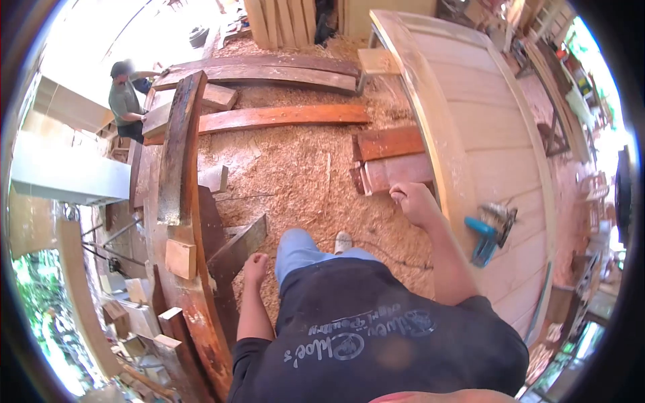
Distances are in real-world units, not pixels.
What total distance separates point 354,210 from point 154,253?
1276 mm

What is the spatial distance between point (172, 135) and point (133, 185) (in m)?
2.609

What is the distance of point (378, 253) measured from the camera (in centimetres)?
140.4

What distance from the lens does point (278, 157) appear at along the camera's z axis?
1.518 meters

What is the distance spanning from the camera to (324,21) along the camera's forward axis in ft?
4.788

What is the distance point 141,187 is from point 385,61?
10.767 ft

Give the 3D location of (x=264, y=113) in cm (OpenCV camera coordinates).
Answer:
(-43.0, -62.2, 144.6)

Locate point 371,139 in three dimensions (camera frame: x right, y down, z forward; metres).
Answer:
(0.274, -0.299, 1.062)

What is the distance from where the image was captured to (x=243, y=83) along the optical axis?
1477 mm

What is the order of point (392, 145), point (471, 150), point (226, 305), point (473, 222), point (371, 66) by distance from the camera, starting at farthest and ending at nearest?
1. point (392, 145)
2. point (226, 305)
3. point (371, 66)
4. point (471, 150)
5. point (473, 222)

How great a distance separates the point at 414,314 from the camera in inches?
8.43

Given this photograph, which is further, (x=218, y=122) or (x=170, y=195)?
(x=218, y=122)

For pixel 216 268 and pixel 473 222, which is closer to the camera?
pixel 473 222

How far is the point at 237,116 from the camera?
145.8 centimetres

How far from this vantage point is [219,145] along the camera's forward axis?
5.046 feet

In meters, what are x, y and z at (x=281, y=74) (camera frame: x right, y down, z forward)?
(-0.324, -0.992, 1.469)

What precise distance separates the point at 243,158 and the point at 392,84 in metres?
1.456

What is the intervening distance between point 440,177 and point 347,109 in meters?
1.047

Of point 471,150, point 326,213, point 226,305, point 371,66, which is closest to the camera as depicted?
point 471,150

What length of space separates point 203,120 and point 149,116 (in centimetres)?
67.0

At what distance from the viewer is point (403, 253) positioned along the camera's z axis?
1346 millimetres

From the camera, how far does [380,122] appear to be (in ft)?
4.740

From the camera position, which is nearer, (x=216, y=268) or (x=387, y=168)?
(x=216, y=268)
